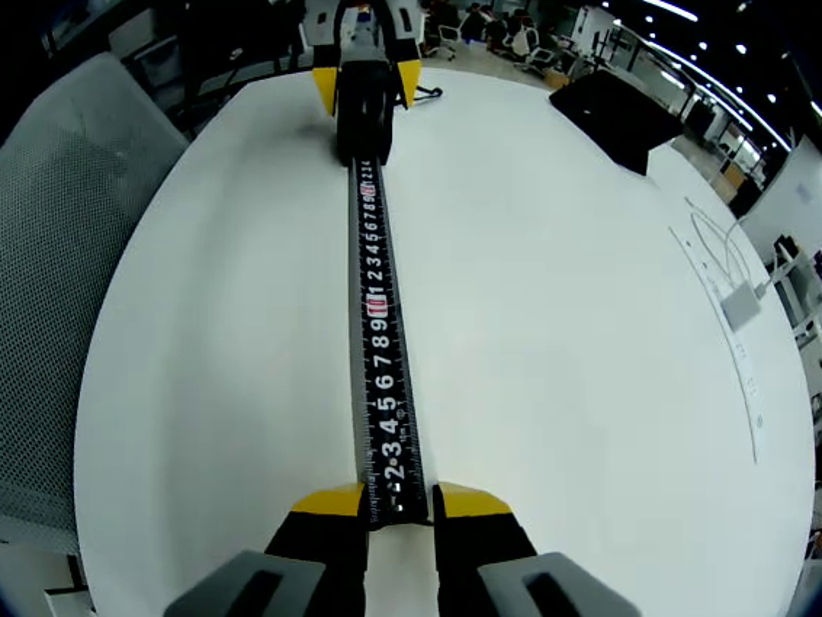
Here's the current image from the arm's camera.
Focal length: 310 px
<question>Tell me how wide the black tape measure at (x=382, y=389) is. Roughly is fine. Tell me briefly.</question>
<answer>3 cm wide.</answer>
<question>From the camera, how far is the black tape measure at (x=382, y=389)? Roughly is fine. Tell me briefly.</question>
<answer>Estimated at 14 cm.</answer>
